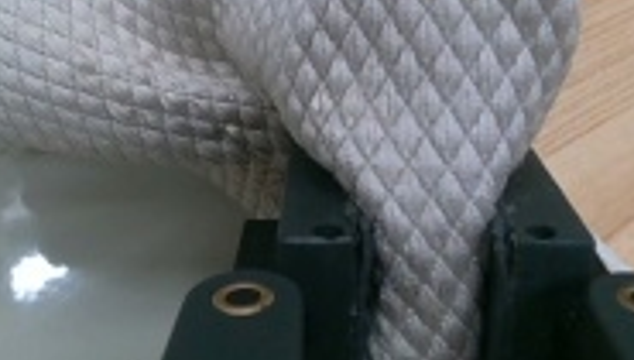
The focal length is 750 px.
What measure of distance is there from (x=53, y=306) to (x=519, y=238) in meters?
0.080

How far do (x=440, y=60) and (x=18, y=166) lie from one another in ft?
0.278

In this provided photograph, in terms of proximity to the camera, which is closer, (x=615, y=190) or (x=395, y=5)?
(x=395, y=5)

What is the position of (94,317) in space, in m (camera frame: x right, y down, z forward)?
(-0.036, 0.022, 0.123)

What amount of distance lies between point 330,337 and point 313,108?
0.025m

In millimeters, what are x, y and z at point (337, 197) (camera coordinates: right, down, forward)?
(2, 2, 83)

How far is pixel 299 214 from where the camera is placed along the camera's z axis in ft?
0.262

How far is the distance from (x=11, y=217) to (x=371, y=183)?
0.074 m

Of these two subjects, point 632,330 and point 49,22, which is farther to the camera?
point 49,22

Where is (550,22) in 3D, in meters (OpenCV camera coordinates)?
(0.025, -0.017, 0.078)

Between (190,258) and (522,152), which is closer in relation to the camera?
(522,152)

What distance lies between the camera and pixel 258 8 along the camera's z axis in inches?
3.38

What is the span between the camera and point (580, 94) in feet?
0.490

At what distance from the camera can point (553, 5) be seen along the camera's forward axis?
0.077 m

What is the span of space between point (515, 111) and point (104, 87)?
0.049 m

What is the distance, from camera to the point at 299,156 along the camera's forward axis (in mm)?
92

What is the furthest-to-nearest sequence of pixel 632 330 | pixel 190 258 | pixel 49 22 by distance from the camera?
pixel 190 258
pixel 49 22
pixel 632 330

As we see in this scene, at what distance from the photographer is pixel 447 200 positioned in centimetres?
8.1

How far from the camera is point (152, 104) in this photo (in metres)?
0.093

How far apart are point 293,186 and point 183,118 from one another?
0.019 m

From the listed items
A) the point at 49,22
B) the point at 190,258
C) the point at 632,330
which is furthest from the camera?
the point at 190,258

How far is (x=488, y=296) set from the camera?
3.22 inches

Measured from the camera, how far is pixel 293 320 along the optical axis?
6.8 centimetres
